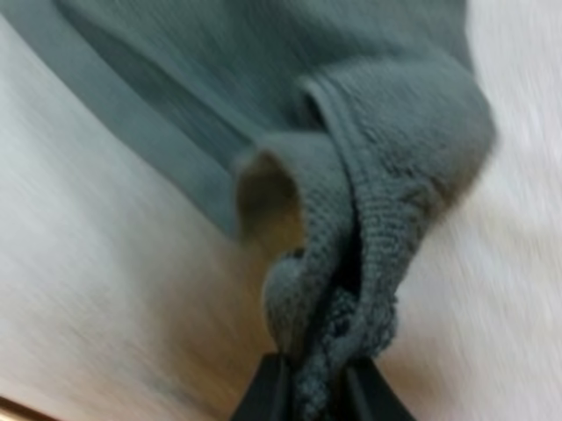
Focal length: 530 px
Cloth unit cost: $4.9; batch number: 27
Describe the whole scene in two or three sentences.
A dark gripper at the bottom of the view is pinching a bunched part of a grey-green cloth. The rest of the cloth stretches toward the top, with a curled fold near the middle. Beneath it is a pale, slightly blurry surface.

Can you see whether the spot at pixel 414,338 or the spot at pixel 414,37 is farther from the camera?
The spot at pixel 414,338

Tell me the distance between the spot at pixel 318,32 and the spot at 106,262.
About 14.5 cm

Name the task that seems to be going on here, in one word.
Folding

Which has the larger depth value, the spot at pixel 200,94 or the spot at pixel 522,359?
The spot at pixel 522,359

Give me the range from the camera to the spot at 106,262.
About 24.7 cm

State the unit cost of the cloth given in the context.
$4.9 per cloth

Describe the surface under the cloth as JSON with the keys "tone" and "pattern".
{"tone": "pale, whitish to beige", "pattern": "mostly plain"}

